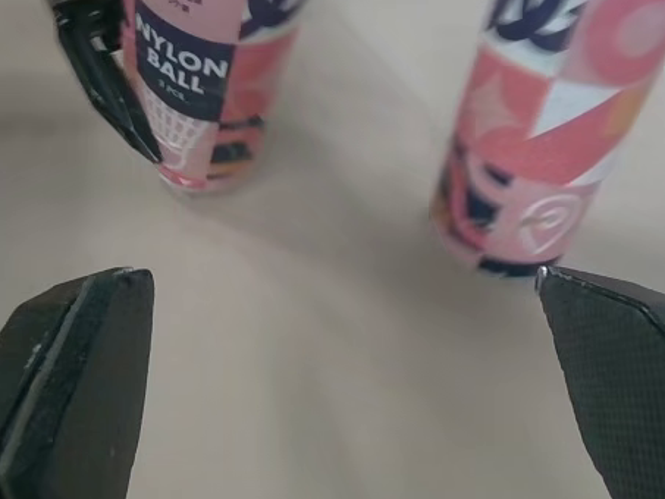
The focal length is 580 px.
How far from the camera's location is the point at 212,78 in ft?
0.70

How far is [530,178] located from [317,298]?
9.6 cm

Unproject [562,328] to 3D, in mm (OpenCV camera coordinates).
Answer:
(37, 13, 97)

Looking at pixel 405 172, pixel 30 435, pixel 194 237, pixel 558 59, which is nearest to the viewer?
pixel 30 435

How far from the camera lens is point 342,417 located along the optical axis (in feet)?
0.63

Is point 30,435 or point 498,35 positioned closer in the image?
point 30,435

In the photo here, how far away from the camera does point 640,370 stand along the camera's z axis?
0.08 m

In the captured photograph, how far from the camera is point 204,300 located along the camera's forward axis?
224 mm

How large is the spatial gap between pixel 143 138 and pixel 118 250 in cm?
4.9

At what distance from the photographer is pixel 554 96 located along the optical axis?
0.677ft

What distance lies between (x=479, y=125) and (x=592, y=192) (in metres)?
0.05

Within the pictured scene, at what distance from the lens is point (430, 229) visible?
279mm

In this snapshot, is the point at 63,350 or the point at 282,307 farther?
the point at 282,307

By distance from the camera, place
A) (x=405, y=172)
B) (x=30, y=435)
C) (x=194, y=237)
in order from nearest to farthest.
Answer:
(x=30, y=435)
(x=194, y=237)
(x=405, y=172)

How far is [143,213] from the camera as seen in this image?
0.26 m

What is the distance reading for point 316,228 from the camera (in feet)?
0.88

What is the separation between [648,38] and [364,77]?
226mm

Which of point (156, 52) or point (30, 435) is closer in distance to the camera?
point (30, 435)

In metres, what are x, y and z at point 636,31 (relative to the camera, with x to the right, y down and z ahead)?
(0.098, -0.071, 0.190)

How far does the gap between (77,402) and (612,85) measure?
20.1cm

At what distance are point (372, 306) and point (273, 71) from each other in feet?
0.34

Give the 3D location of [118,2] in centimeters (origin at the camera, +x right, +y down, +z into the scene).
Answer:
(-9.0, -10.4, 23.2)

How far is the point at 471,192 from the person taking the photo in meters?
0.24
